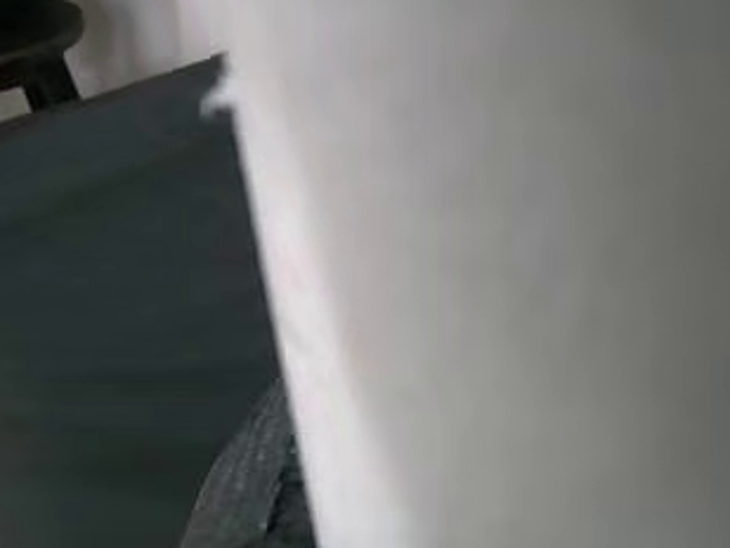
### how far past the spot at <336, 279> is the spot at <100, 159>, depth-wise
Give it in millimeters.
813 mm

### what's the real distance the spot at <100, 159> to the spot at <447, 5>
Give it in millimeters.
862 mm

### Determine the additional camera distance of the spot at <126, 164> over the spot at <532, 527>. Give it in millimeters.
804 mm

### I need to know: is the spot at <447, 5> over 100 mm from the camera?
no

